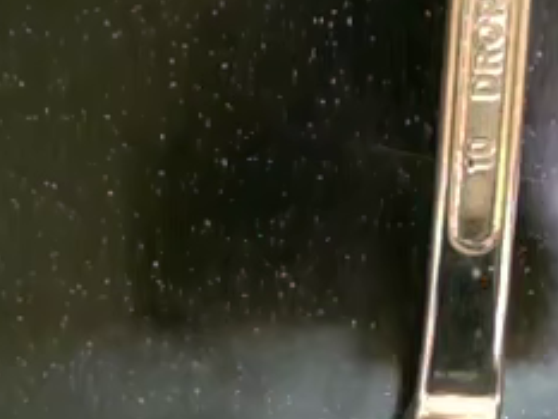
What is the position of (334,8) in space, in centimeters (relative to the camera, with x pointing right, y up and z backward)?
(0.8, 3.0, -11.5)

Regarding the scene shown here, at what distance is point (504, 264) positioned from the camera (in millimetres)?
117

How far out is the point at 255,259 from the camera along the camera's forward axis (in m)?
0.126

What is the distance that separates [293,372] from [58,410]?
0.041m

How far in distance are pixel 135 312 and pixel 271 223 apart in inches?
1.09

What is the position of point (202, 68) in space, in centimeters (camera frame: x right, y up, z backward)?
(-1.1, 2.1, -11.9)

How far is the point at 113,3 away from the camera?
0.118 metres

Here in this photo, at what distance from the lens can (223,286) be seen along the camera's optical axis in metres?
0.127

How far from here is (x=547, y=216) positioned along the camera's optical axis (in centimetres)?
11.9

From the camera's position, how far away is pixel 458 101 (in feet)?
0.366

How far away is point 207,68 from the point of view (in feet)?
0.391

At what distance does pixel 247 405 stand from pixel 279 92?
53 mm

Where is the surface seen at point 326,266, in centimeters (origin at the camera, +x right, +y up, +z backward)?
(0.8, -0.9, -12.5)

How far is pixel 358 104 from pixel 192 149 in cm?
2.7

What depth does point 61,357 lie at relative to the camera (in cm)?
13.3

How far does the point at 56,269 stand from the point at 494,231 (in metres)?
0.070

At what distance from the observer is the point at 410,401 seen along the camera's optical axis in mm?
128

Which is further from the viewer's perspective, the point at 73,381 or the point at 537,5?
the point at 73,381
